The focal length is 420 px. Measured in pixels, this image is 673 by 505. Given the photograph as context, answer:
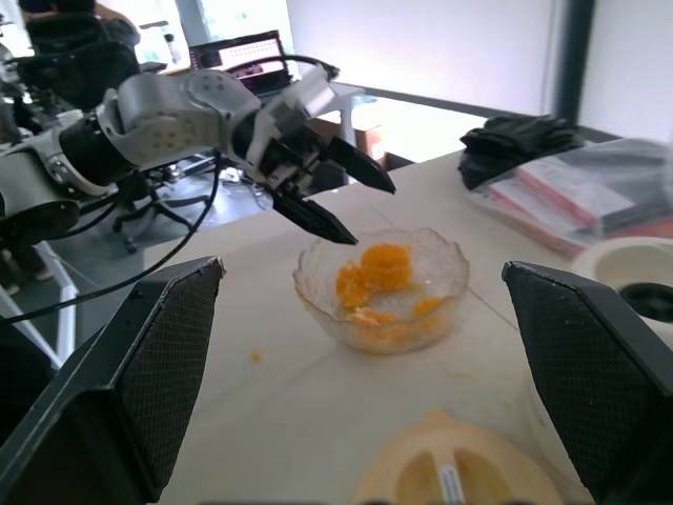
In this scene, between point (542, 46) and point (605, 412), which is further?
point (542, 46)

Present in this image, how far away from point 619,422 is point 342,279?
1.392ft

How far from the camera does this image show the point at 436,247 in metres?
0.490

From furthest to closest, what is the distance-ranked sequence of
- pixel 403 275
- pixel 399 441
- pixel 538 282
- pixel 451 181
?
pixel 451 181 > pixel 403 275 > pixel 399 441 > pixel 538 282

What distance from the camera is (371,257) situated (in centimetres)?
48.4

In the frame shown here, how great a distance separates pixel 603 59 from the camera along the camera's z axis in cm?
87.6

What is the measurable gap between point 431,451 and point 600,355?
0.281 metres

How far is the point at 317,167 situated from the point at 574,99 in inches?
34.29

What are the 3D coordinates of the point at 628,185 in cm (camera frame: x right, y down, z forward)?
(38.0, -8.4, 52.3)

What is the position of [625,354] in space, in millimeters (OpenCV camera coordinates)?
(44, 15, 62)

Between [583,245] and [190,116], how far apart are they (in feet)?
1.452

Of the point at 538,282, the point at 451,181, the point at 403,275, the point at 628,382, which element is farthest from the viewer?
the point at 451,181

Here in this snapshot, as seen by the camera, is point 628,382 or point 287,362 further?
point 287,362

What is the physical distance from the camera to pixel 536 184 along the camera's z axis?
565 millimetres

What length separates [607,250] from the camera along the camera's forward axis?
27.0 centimetres

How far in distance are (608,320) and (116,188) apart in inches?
16.34

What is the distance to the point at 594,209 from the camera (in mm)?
494

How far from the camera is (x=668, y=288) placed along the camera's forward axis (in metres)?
0.257

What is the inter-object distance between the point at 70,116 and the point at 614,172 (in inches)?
25.33

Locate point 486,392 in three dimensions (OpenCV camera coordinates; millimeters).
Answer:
(141, 128, 373)

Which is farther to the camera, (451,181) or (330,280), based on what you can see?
(451,181)

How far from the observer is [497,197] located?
58.8 centimetres

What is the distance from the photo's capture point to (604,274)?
0.870 feet
